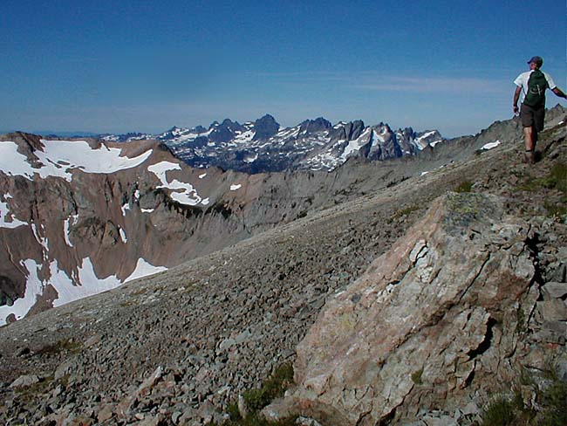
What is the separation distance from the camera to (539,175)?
15992 millimetres

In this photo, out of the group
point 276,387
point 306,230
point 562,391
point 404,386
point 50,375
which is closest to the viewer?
point 562,391

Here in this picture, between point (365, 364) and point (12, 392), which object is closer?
point (365, 364)

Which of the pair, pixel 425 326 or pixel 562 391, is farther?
pixel 425 326

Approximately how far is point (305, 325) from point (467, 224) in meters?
6.07

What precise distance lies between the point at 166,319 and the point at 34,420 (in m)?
6.37

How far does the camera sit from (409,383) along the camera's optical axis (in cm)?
848

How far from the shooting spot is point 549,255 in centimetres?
919

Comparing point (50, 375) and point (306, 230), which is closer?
point (50, 375)

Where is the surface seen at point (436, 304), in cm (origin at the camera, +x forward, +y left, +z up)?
(877, -297, -177)

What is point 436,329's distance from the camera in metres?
8.71

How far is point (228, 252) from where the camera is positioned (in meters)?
42.4

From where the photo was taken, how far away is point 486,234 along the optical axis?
9.02 metres

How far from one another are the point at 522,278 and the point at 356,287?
3533 millimetres

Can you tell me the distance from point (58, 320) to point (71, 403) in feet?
59.8

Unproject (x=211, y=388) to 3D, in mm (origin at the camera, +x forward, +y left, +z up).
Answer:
(12180, 1939, -4712)

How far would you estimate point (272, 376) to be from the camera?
1149cm

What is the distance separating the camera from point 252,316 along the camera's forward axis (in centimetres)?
1596

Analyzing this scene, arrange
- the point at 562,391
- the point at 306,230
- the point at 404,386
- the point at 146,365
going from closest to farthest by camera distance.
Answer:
the point at 562,391, the point at 404,386, the point at 146,365, the point at 306,230

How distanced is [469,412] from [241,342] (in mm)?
7731

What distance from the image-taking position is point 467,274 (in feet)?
28.5

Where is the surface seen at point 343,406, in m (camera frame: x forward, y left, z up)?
(8.95, -1.18, -3.83)

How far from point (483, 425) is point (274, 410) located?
436 cm
